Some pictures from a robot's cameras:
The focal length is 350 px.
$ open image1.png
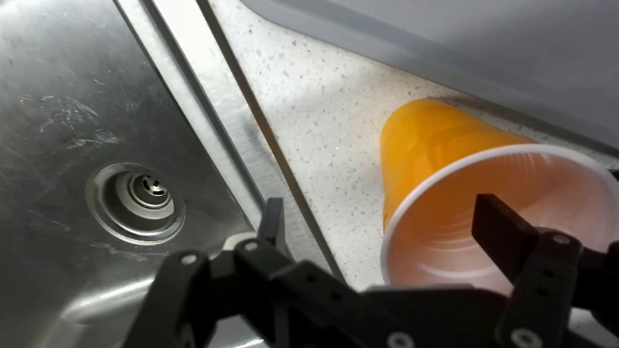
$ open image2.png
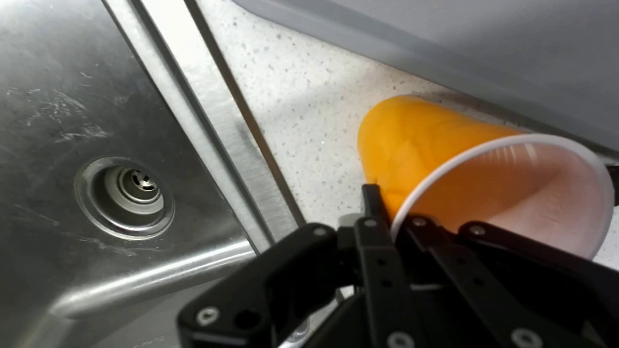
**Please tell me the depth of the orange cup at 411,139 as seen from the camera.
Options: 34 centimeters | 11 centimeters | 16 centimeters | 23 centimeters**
16 centimeters

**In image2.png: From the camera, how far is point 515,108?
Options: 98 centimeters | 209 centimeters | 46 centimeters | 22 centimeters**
22 centimeters

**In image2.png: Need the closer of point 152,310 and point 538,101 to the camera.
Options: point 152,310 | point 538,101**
point 538,101

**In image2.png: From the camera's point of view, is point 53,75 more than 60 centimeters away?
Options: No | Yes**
No

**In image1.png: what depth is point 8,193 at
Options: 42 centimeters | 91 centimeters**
42 centimeters

